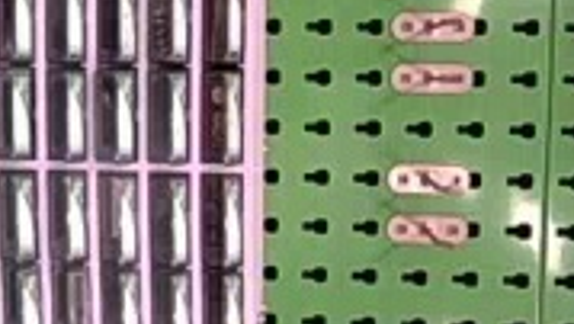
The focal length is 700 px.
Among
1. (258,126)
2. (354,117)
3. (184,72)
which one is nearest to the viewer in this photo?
(184,72)

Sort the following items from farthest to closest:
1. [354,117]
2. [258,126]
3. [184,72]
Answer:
[354,117] > [258,126] > [184,72]

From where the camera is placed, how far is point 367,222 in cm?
71.3

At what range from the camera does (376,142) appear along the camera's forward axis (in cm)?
69.2

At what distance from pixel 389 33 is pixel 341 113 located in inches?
3.58

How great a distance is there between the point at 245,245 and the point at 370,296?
0.206 m

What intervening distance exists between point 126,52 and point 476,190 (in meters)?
0.368

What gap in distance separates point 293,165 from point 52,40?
0.269m

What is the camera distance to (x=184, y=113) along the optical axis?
0.539 m

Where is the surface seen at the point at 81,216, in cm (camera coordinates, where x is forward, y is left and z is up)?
(55.3, 16.6, -4.4)

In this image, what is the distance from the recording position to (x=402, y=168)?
0.693 metres

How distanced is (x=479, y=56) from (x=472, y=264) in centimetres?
20.5

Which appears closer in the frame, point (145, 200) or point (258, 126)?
point (145, 200)

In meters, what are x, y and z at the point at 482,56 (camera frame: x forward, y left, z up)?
(0.679, -0.188, 0.103)

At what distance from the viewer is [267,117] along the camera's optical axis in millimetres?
692

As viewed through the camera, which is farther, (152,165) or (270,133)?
(270,133)

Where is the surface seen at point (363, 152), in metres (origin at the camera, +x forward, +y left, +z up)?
(0.693, -0.075, 0.010)

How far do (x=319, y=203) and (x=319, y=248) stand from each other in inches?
1.80

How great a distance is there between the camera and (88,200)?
0.552 meters

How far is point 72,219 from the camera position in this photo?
551mm

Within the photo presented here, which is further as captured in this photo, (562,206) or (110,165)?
(562,206)

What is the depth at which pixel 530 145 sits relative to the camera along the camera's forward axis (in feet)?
2.259

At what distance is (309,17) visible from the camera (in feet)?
2.229
